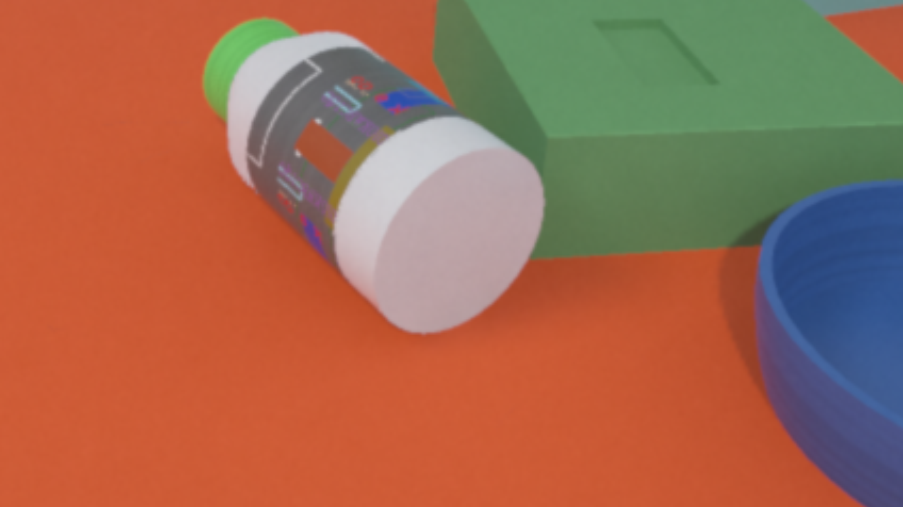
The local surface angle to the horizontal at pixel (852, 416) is 84°.
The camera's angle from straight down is 56°.
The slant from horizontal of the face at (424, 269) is 90°.
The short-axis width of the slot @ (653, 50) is 0.021m.
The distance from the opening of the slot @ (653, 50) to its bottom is 0.003m.
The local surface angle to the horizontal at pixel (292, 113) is 49°.
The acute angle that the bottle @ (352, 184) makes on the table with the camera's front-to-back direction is 40°.
